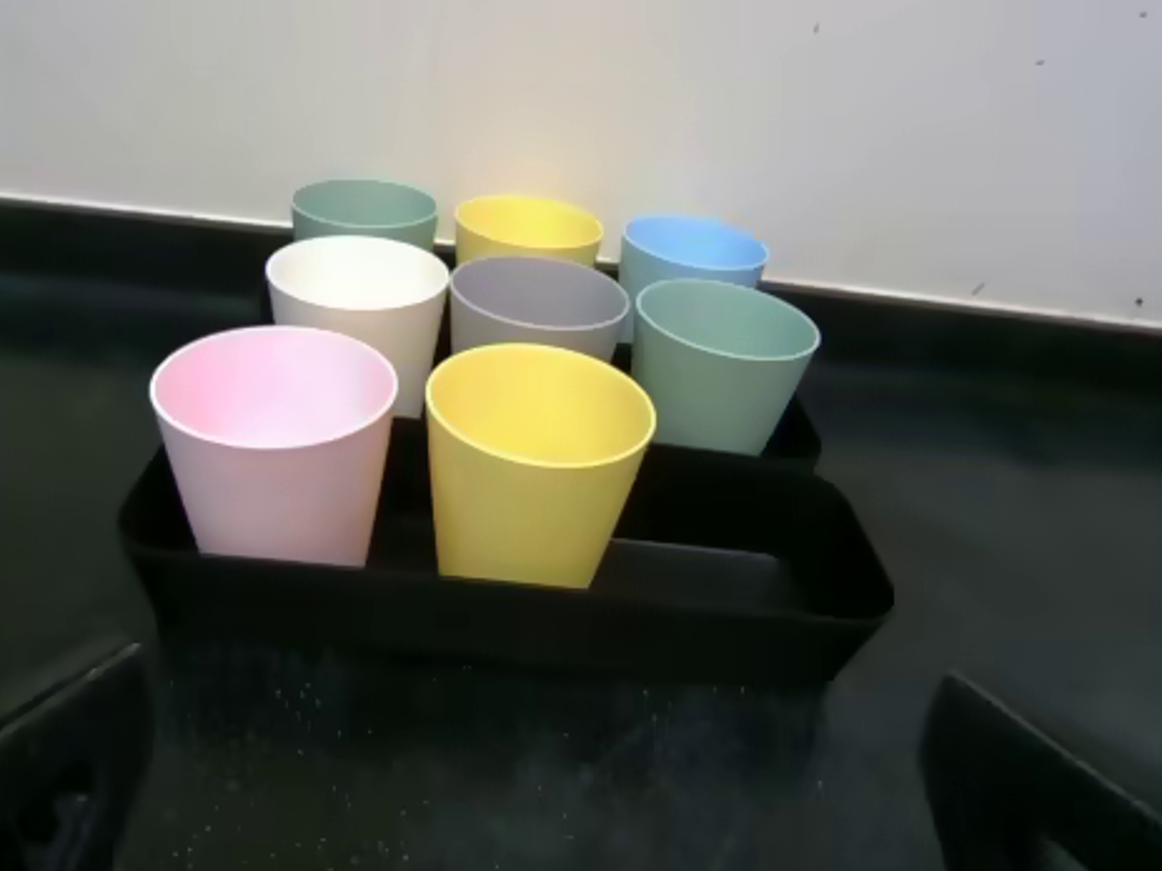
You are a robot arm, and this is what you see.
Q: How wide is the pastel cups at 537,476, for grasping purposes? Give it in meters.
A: 0.068
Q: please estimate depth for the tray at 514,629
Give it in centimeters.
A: 27.5
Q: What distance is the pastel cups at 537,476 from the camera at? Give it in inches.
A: 9.7
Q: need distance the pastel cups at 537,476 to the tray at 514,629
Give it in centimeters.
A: 6.0
